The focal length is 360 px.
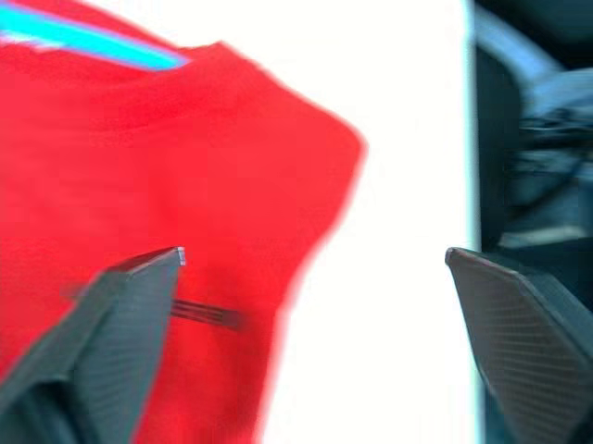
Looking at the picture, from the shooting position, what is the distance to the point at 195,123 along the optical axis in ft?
0.492

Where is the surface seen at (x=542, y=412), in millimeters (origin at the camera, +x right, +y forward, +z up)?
(44, 64, -35)

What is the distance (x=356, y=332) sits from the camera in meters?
0.144

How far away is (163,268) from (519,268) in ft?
0.264

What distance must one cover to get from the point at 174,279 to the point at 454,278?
78 millimetres

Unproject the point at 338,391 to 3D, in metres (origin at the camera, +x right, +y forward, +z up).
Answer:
(0.016, 0.133, -0.064)

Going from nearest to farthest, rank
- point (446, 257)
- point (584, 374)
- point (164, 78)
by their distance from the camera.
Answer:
point (584, 374) < point (446, 257) < point (164, 78)

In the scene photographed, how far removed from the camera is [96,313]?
0.206 ft

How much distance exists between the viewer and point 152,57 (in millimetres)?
151

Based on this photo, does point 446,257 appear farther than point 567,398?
Yes

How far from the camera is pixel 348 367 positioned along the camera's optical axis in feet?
0.453

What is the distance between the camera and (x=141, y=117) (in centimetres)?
14.2

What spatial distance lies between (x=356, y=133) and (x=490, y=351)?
125 millimetres

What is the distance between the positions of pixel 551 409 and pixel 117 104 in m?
0.157

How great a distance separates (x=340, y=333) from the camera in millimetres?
141

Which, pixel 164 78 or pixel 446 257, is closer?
pixel 446 257

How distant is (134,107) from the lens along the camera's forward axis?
0.465 feet

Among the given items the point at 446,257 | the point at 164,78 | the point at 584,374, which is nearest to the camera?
the point at 584,374

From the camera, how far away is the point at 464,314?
9.7cm

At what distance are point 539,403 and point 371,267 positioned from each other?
0.094m

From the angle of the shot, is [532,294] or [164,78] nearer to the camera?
[532,294]

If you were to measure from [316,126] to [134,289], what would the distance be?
0.122m

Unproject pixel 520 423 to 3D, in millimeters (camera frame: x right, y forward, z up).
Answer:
(44, 71, -41)
